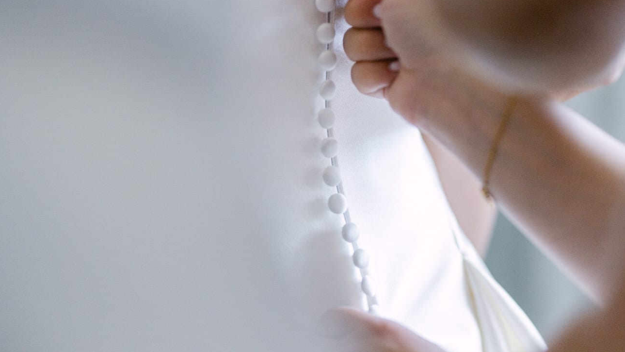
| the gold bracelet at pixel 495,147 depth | 21 inches |
